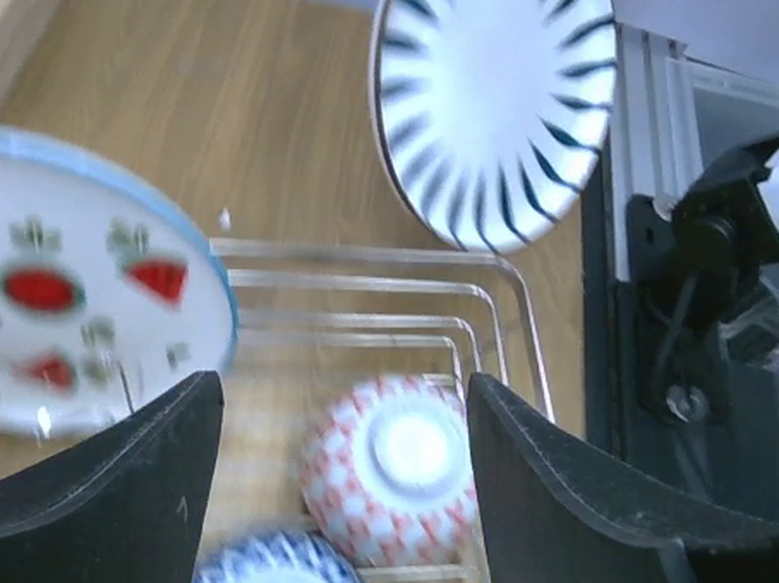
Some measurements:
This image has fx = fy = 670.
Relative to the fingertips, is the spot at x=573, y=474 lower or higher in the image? lower
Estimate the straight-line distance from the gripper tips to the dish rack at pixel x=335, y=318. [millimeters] 334 mm
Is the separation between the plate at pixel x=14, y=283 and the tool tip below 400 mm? yes
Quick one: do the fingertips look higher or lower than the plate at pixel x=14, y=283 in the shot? lower
